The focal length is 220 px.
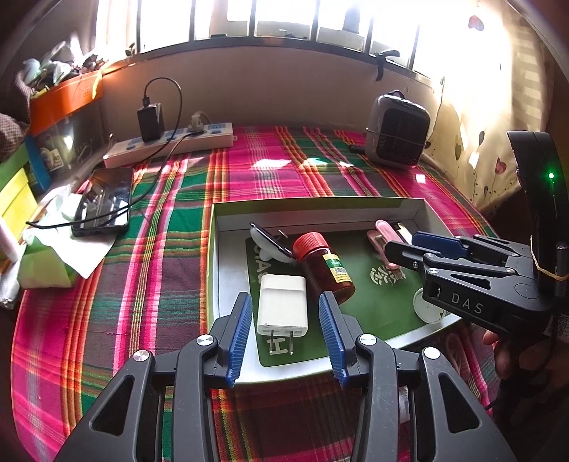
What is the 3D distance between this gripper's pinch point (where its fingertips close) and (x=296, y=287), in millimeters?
21

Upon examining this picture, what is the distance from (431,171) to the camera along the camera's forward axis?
40.1cm

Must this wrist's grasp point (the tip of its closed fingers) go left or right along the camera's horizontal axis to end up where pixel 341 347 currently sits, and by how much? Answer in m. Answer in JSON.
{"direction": "right", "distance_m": 0.022}

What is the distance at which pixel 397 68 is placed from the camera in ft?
1.245

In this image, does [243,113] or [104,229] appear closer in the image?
[104,229]

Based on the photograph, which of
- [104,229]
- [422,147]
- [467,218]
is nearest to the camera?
[104,229]

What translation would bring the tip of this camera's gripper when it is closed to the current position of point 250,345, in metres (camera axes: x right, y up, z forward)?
(-0.023, -0.037, 0.007)

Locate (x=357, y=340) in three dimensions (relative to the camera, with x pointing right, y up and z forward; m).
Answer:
(0.028, -0.038, 0.074)

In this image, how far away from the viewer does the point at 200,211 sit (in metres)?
0.228

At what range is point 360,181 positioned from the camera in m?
0.309

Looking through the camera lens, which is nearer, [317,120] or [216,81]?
[216,81]

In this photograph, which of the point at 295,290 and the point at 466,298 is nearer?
the point at 466,298

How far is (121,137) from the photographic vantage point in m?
0.404

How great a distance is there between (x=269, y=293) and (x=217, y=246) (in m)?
0.070

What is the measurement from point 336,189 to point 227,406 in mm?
272

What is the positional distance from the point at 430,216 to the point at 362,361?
0.222m

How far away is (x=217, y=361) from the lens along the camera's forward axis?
70mm

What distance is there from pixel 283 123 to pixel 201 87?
21.8 centimetres

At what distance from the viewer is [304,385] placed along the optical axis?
0.403ft

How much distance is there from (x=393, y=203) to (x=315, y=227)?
97mm

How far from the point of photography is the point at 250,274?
0.179m

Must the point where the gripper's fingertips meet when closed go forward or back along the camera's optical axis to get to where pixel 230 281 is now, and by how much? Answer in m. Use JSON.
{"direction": "forward", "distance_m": 0.041}

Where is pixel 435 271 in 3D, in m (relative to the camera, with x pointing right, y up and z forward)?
(0.087, -0.017, 0.102)

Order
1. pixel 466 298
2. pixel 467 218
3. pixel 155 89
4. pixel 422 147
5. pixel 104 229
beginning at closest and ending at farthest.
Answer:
1. pixel 466 298
2. pixel 104 229
3. pixel 467 218
4. pixel 422 147
5. pixel 155 89

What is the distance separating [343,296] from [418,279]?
0.323ft

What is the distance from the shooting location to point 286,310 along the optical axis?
0.138 meters

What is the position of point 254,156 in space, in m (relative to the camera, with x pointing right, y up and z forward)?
(-0.048, 0.136, 0.330)
